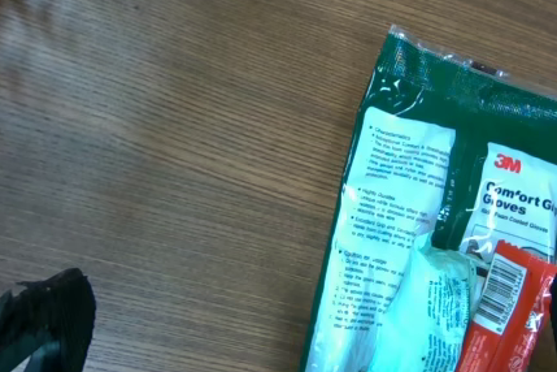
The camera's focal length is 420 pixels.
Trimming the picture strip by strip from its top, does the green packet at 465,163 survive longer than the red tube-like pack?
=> No.
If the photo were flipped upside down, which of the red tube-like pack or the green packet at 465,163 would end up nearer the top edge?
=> The red tube-like pack.
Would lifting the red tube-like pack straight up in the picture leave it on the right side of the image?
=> Yes.
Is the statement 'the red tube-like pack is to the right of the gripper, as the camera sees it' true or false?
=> True.
